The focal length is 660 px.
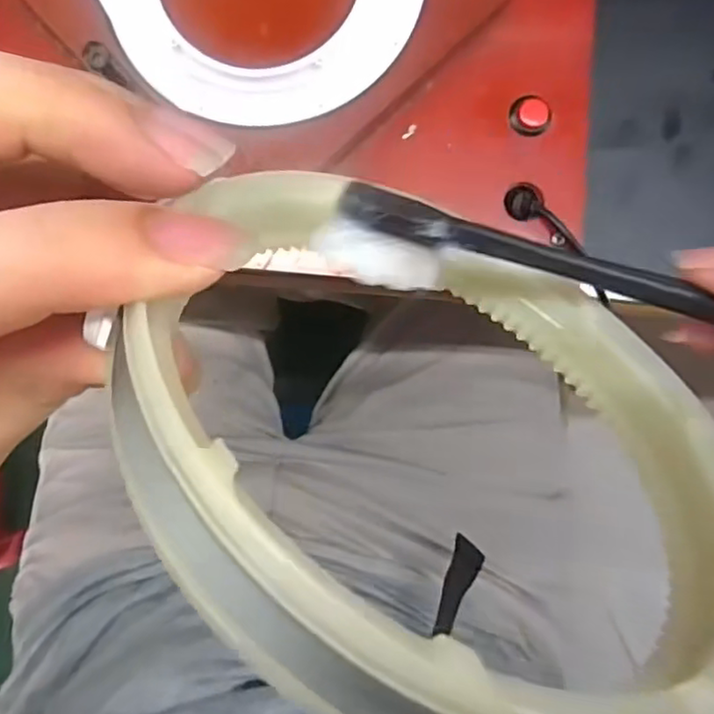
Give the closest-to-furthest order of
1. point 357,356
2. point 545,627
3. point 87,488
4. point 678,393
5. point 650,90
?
point 678,393 < point 650,90 < point 87,488 < point 545,627 < point 357,356

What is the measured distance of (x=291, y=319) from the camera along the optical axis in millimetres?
629

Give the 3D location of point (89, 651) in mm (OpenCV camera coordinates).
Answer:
(-178, 190, 434)

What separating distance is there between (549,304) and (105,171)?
0.116 m

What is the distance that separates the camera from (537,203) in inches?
11.99

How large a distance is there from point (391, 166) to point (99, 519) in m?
0.326

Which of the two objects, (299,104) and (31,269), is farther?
(299,104)

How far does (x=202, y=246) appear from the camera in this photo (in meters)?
0.098

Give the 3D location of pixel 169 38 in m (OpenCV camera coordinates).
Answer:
(-0.077, -0.132, 0.250)

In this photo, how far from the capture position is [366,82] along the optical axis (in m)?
0.258

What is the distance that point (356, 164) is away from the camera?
0.288m

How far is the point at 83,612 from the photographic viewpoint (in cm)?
44.3

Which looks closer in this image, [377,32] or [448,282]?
[448,282]

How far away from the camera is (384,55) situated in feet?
0.846

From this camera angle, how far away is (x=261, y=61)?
0.836 ft

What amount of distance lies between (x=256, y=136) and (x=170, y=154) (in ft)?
0.537

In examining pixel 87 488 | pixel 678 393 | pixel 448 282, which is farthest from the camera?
pixel 87 488

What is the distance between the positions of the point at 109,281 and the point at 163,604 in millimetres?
394

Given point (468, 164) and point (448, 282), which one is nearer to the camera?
point (448, 282)

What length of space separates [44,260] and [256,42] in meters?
0.204

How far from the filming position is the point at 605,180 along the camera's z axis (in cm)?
36.0

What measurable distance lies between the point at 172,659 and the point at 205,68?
1.073 feet

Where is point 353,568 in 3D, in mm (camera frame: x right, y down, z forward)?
(-6, 141, 467)
